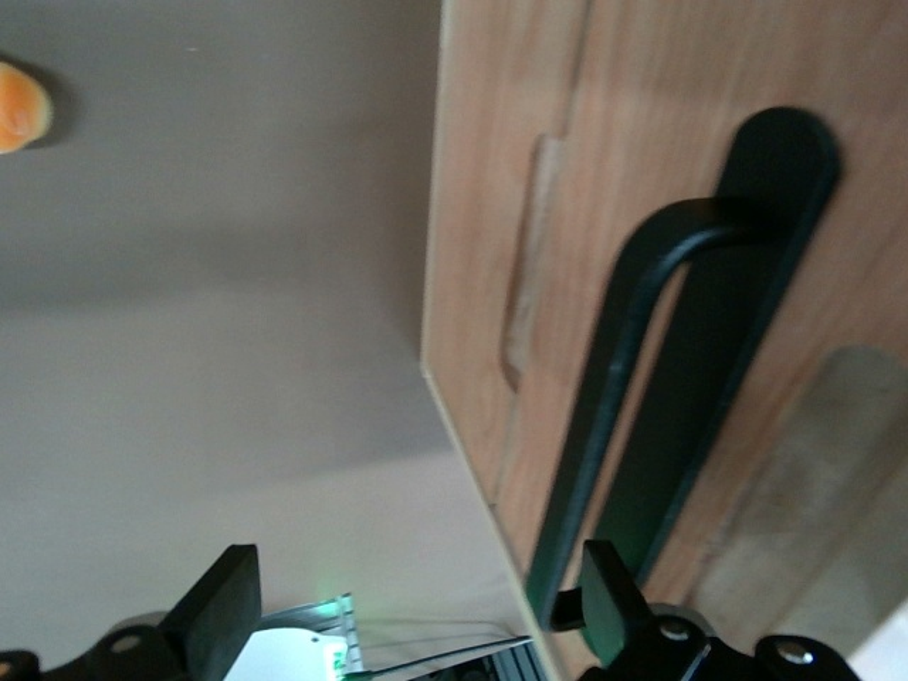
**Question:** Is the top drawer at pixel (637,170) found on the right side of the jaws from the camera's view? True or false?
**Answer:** True.

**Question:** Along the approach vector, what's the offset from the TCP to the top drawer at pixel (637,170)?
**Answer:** Approx. 2.7 cm.

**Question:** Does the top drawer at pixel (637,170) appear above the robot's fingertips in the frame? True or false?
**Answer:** True.

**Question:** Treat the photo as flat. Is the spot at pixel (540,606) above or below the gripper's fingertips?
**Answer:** Below.

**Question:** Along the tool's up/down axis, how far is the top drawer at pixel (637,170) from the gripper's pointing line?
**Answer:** Up 10.5 cm.

